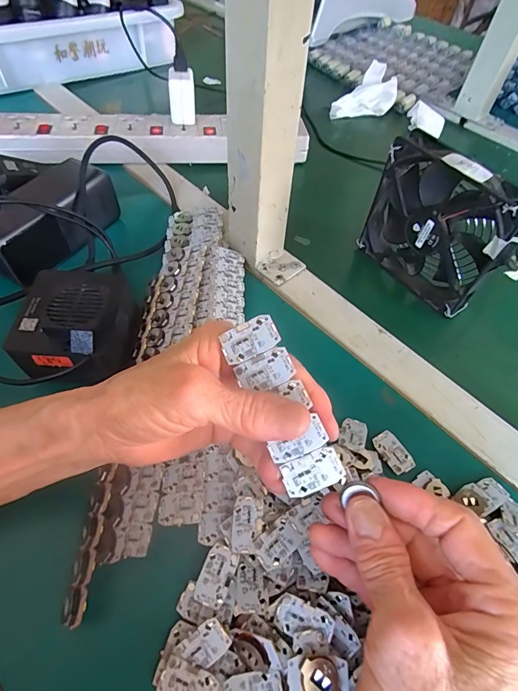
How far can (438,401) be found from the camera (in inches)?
11.71

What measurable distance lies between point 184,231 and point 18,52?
415 millimetres

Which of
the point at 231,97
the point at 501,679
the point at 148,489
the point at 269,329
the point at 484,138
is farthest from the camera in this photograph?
the point at 484,138

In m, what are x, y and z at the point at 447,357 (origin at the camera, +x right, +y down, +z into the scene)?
(0.202, 0.012, 0.405)

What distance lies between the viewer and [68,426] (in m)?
0.187

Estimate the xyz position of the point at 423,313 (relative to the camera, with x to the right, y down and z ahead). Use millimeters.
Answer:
(178, -34, 410)

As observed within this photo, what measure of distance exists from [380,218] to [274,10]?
21.0cm

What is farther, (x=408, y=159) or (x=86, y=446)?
(x=408, y=159)

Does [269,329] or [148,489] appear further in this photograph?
[148,489]

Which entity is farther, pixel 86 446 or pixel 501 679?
pixel 86 446

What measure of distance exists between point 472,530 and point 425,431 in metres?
0.130

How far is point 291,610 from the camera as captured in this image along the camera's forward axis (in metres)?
0.201

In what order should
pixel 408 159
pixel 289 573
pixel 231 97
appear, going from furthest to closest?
pixel 408 159 → pixel 231 97 → pixel 289 573

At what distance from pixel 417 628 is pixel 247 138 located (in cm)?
29.4

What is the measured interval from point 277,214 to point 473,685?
315 millimetres

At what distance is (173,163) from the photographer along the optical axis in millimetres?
469

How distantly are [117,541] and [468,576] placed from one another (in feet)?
0.597

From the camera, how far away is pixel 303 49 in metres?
0.243

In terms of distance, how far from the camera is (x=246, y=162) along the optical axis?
0.293 metres

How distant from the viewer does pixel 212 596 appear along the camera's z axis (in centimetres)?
20.6

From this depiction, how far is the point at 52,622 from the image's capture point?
233mm

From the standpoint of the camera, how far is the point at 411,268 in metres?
0.382

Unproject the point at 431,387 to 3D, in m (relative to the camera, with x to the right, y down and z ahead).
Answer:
(0.139, 0.034, 0.304)
